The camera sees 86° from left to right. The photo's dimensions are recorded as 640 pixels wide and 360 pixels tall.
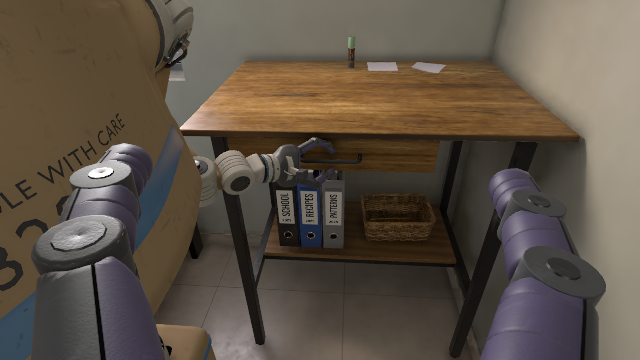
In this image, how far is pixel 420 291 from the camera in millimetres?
1598

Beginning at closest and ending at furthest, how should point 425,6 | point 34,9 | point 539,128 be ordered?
point 34,9
point 539,128
point 425,6

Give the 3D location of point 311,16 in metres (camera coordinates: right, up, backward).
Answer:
(-0.030, 0.576, -1.219)

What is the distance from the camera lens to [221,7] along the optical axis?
1226mm

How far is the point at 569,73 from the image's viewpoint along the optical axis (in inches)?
31.56

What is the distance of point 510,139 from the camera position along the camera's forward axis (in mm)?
759

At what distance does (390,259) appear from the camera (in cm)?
130.7

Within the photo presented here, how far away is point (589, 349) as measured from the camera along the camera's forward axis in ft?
0.215

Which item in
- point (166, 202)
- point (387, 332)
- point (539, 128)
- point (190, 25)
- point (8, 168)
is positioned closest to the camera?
point (8, 168)

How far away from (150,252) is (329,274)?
144.2cm

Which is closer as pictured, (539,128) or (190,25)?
(190,25)

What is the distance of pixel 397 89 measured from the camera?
101.0 cm

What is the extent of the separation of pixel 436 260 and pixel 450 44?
2.580 feet

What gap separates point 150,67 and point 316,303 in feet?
4.432

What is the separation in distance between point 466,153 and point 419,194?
0.876ft

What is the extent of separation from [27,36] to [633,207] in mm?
854

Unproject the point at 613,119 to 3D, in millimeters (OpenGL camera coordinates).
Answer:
(564, 116, -664)

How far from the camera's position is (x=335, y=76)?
3.696 feet

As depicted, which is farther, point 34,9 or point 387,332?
point 387,332

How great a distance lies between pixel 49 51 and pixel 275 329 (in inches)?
55.41

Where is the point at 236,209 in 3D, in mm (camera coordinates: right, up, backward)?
(-243, -86, -1006)

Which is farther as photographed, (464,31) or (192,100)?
(192,100)

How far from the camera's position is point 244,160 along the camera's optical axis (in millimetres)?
678
